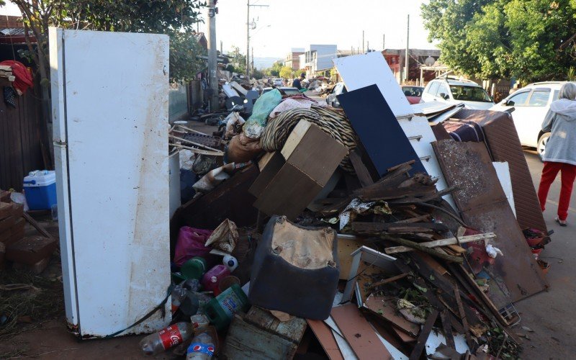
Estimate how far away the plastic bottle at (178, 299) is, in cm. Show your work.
Opposite edges: (184, 287), (172, 314)
True size ≈ 23.6 cm
Size in the image = sqrt((184 - 172)^2 + (314 - 287)^2) = 30 px
Focal length ≈ 450 px
Distance = focal length * true size / size in the image = 450 * 23.6 / 30 = 354.0 cm
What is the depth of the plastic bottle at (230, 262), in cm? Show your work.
Opposite edges: (224, 256), (236, 268)
True size ≈ 16.4 cm
Size in the image = sqrt((236 - 224)^2 + (268 - 256)^2) = 17 px
Distance = focal length * true size / size in the image = 450 * 16.4 / 17 = 434.1 cm
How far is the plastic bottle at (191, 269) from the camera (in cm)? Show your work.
Opposite edges: (180, 268), (206, 268)
True size ≈ 24.3 cm
Size in the image = 206 - 180 = 26 px
Distance = focal length * true size / size in the image = 450 * 24.3 / 26 = 420.6 cm
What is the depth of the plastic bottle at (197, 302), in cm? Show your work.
Opposite edges: (180, 301), (209, 301)
True size ≈ 22.6 cm
Size in the image = 209 - 180 = 29 px
Distance = focal length * true size / size in the image = 450 * 22.6 / 29 = 350.7 cm
